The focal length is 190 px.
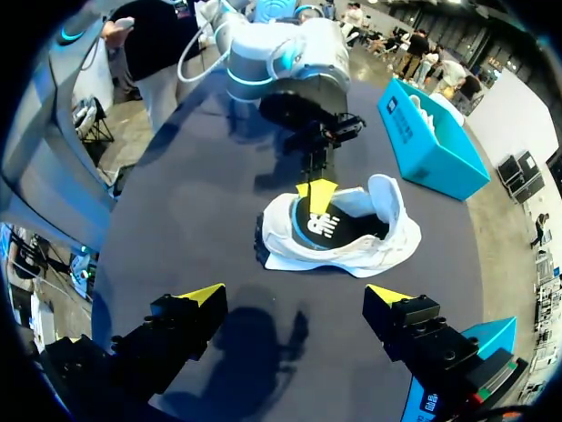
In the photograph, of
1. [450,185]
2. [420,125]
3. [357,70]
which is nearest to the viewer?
[420,125]

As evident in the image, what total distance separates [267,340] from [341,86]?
384 millimetres

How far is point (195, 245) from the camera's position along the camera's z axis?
28.7 cm

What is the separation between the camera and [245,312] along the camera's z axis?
250mm

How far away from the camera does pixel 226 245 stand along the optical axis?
29.4 centimetres

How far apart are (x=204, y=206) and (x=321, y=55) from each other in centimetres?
30.7

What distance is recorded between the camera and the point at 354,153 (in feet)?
1.387

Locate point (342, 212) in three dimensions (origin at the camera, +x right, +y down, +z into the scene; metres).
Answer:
(0.078, 0.001, 0.237)

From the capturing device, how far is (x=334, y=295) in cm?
27.4

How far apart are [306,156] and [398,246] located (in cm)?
19.4

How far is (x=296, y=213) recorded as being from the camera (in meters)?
0.215

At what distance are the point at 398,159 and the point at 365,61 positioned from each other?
15.750 feet

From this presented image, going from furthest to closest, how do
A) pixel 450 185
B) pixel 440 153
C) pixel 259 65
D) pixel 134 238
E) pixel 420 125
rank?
pixel 450 185 → pixel 420 125 → pixel 440 153 → pixel 134 238 → pixel 259 65

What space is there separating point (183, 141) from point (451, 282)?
0.718 metres

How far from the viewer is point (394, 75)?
3221mm

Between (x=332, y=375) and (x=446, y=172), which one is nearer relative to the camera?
(x=332, y=375)

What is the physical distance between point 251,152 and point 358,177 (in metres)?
0.236

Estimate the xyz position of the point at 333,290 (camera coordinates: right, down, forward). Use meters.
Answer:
(0.082, 0.127, 0.278)

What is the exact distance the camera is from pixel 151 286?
24.4 centimetres

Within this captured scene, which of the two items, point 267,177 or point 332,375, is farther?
point 267,177

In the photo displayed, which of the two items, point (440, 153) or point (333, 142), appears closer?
point (333, 142)

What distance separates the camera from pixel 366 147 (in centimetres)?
44.1

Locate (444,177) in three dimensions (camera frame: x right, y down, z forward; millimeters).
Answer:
(424, -93, 361)
